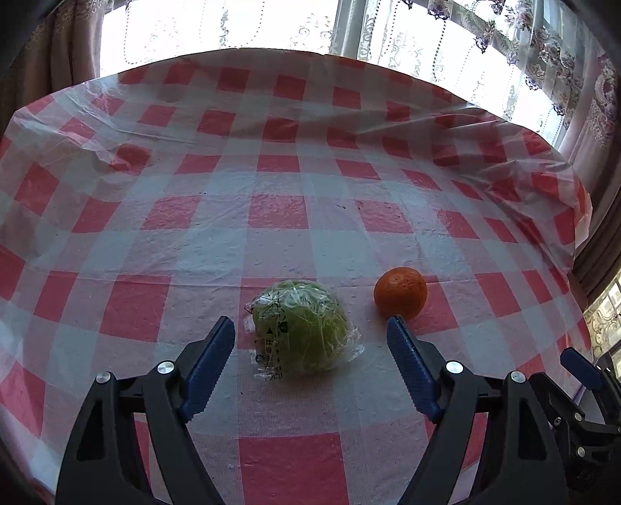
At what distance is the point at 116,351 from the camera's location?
114 millimetres

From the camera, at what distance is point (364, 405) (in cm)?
12.2

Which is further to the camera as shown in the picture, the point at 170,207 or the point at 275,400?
the point at 170,207

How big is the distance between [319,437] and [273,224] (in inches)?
6.96

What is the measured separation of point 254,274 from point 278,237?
0.148ft

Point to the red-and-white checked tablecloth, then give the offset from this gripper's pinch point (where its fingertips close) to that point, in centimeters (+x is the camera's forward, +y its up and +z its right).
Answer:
(280, 232), offset (8.1, 5.7, -2.8)

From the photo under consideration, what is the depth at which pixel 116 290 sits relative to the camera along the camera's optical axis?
14.5cm

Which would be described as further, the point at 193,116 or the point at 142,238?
the point at 193,116

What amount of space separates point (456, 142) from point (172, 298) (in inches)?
21.63

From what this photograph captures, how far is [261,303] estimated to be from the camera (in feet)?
0.41

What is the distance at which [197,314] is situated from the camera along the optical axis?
5.81 inches

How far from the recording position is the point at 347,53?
16.96 inches

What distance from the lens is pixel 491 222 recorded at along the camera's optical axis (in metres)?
0.30

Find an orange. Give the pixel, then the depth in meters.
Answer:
[401,291], 0.148 meters

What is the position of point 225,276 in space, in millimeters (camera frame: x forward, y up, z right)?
(172, -14, -65)

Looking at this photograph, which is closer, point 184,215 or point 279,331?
point 279,331

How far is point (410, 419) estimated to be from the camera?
0.12 m

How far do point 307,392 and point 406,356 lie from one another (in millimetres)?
68

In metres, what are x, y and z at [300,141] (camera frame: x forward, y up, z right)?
(0.372, 0.197, -0.018)
